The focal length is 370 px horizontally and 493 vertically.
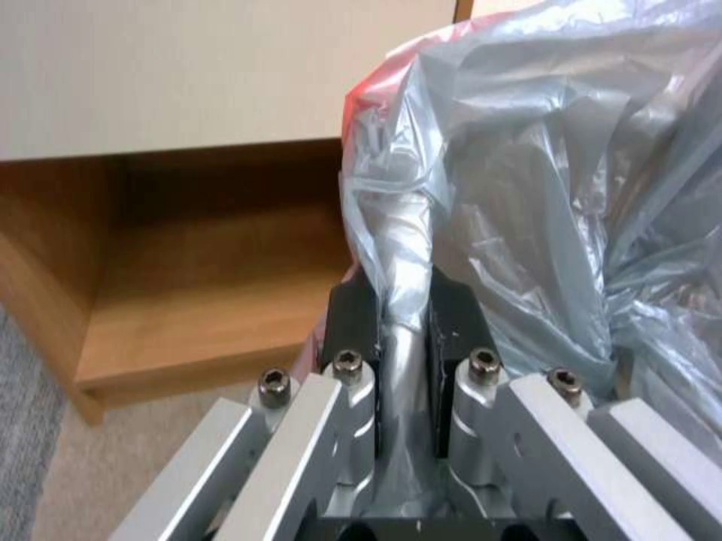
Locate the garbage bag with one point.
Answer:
[541, 195]

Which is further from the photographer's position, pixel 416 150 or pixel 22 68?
pixel 22 68

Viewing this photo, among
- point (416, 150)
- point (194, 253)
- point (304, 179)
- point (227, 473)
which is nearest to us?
point (227, 473)

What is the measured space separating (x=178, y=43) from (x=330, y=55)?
10.0 cm

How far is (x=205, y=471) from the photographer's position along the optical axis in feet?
0.231

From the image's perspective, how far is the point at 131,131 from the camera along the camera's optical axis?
0.260 metres

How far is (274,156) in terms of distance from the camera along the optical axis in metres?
0.640

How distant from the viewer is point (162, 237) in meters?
0.518

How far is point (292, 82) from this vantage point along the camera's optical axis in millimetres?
268

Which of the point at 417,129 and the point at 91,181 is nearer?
the point at 417,129

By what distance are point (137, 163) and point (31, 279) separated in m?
0.295

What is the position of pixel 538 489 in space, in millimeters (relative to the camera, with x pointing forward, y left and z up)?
(73, -36, -33)

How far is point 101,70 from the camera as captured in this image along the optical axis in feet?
0.766

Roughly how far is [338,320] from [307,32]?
0.197 metres

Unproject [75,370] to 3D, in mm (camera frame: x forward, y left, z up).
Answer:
(394, 308, -82)

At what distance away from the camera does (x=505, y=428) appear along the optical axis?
0.082 metres

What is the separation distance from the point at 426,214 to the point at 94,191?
1.661 feet

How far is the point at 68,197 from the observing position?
40.8 cm
